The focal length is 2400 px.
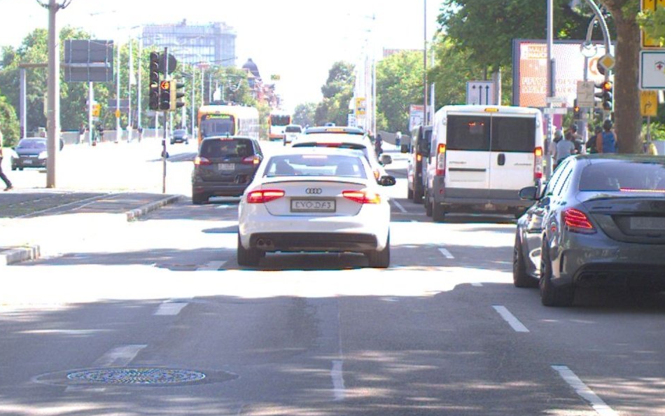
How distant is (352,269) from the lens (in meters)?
27.0

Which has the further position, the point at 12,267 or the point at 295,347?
the point at 12,267

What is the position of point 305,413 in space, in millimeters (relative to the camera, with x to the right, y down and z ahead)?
(-145, 1100, 12928)

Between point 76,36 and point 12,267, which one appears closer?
point 12,267

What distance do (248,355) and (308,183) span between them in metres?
10.9

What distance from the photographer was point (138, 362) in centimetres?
1569

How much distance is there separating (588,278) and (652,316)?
105cm

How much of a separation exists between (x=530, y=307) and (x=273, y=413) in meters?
8.77

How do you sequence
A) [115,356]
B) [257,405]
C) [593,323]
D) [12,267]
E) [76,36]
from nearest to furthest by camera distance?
1. [257,405]
2. [115,356]
3. [593,323]
4. [12,267]
5. [76,36]

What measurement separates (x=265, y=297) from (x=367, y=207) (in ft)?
16.5

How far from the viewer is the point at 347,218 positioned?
89.1 feet

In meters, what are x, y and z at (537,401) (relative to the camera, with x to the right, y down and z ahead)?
(1.19, 1.11, 13.90)

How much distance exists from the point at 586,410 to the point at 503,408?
459mm

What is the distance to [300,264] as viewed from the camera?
27547mm

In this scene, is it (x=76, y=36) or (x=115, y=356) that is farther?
(x=76, y=36)

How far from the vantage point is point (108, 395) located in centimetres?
1381

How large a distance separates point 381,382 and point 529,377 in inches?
44.7

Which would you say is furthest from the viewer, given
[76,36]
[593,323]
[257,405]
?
[76,36]

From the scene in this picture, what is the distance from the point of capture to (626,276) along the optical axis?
21.3 m

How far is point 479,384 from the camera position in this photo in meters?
14.7

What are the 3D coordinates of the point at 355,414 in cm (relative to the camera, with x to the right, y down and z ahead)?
(12, 111, 1301)

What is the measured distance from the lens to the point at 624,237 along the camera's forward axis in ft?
70.1

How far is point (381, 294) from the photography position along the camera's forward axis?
2284 centimetres
